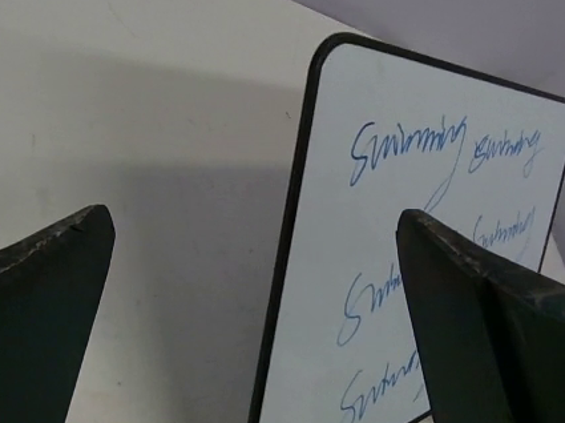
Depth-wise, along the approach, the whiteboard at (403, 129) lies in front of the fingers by 15 centimetres.
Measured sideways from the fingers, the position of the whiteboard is 9 centimetres right.
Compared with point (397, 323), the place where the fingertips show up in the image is higher.
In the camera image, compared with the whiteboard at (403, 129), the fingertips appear lower.
